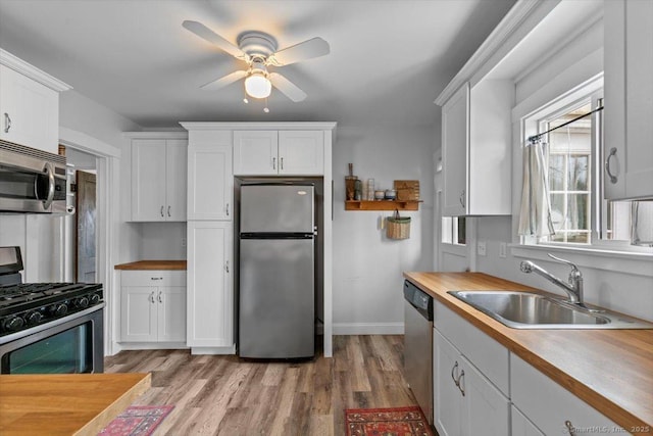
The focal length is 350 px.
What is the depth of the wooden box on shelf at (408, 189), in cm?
408.2
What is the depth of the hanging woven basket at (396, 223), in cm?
400.8
